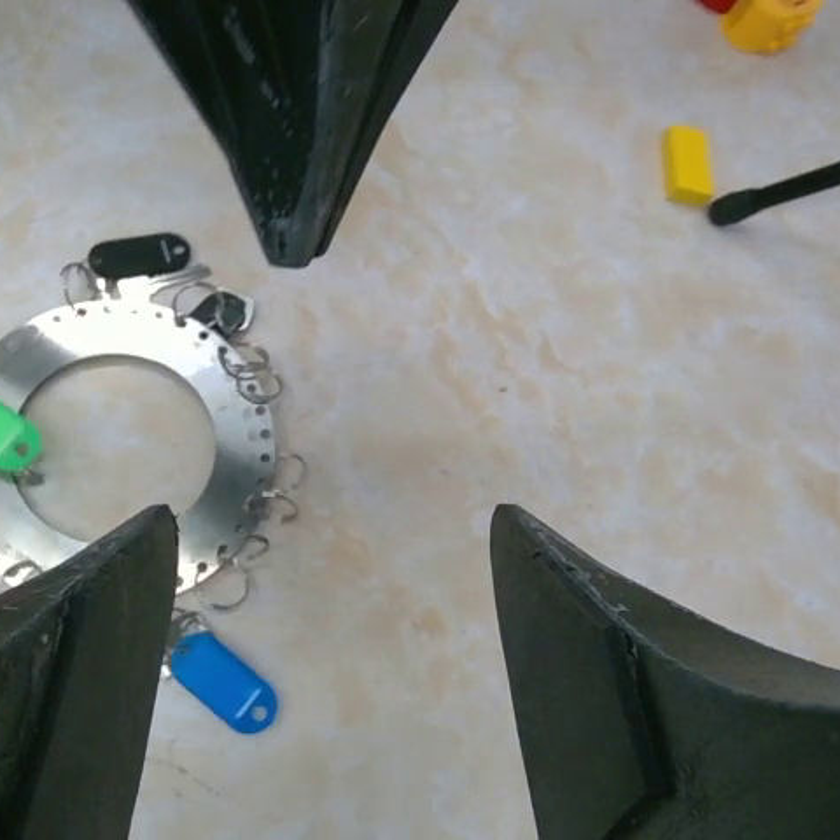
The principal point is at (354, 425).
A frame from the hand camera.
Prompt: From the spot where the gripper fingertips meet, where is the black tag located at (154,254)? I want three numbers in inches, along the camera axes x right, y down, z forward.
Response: (-3.6, -4.1, 8.6)

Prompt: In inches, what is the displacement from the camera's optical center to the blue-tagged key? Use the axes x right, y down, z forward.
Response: (-2.2, 3.8, 11.7)

